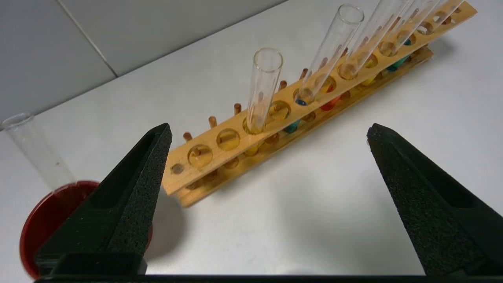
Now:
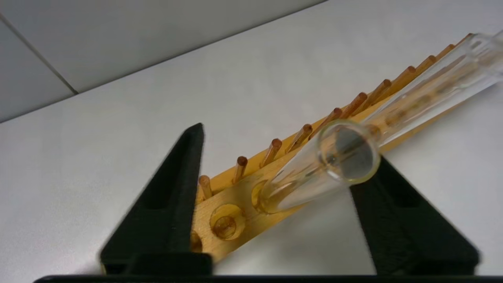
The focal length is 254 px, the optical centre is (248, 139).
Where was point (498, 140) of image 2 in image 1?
[451, 92]
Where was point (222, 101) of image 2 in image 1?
[225, 75]
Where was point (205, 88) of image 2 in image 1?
[212, 67]
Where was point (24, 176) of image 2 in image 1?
[87, 136]
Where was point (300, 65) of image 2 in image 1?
[286, 43]
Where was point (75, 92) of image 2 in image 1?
[116, 75]
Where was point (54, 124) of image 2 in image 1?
[103, 99]
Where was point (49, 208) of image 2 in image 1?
[106, 156]
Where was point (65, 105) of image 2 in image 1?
[110, 86]
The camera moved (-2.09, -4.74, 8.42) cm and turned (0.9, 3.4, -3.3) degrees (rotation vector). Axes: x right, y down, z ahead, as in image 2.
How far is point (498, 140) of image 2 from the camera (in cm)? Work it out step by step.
In image 1: (451, 92)
Lens distortion: small
Without the rotation = (451, 92) rotated by (-0.9, -3.4, 3.3) degrees = (429, 109)
Shift in x = 429 − 498 = -69 px
Pixels from centre = 429 − 248 = 181 px
Depth = (focal length × move right − pixels from centre × move ahead) ÷ shift = (254 × (-2.09) − 181 × 8.42) ÷ (-69) = (-530.86 − 1524.02) ÷ (-69) = -2054.88 ÷ (-69) = 29.8 cm
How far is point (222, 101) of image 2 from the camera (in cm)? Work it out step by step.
In image 1: (225, 75)
Lens distortion: small
Without the rotation = (225, 75) rotated by (-0.9, -3.4, 3.3) degrees = (213, 77)
Shift in y = 77 − 101 = -24 px
Pixels from centre = 77 − 139 = -62 px
Depth = (focal length × move down − pixels from centre × move ahead) ÷ shift = (254 × (-4.74) − (-62) × 8.42) ÷ (-24) = (-1203.96 − (-522.04)) ÷ (-24) = -681.92 ÷ (-24) = 28.4 cm
